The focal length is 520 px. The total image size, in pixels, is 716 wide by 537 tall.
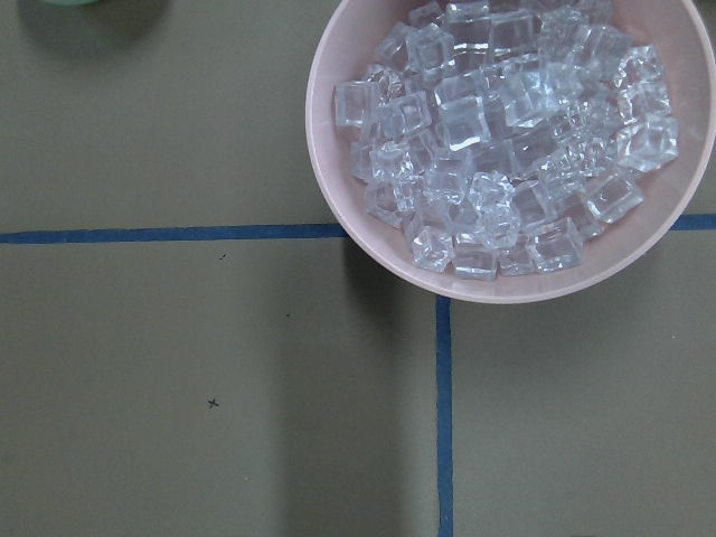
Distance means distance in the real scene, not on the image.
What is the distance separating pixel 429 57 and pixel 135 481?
35.9cm

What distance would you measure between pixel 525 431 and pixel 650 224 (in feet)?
0.521

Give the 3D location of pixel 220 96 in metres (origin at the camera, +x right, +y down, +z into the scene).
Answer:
(-0.104, -0.127, 0.387)

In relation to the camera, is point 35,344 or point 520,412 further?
point 35,344

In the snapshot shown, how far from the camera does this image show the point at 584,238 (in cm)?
29.2

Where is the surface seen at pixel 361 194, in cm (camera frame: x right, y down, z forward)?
(0.1, -4.4, 31.0)

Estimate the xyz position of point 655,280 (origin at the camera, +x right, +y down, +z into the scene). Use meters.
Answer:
(0.192, 0.009, 0.335)

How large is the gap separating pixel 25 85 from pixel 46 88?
2.0 cm

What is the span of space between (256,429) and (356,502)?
0.285ft

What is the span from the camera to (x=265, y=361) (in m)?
0.373

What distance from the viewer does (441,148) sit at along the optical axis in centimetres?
29.8

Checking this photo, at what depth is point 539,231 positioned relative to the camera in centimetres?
29.3

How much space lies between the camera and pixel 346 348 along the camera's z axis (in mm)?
364

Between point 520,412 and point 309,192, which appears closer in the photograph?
point 520,412

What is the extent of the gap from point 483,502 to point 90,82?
16.77 inches

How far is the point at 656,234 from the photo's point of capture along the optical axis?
0.250 meters

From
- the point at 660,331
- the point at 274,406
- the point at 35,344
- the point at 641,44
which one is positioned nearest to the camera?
the point at 641,44

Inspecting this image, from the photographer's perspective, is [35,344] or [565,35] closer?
[565,35]

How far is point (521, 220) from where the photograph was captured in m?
0.292

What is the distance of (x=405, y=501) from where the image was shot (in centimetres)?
35.4

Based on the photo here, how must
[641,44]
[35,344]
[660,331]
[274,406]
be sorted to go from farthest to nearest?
[35,344] > [274,406] > [660,331] > [641,44]

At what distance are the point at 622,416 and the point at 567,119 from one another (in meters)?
0.193

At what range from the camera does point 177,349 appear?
1.258 feet
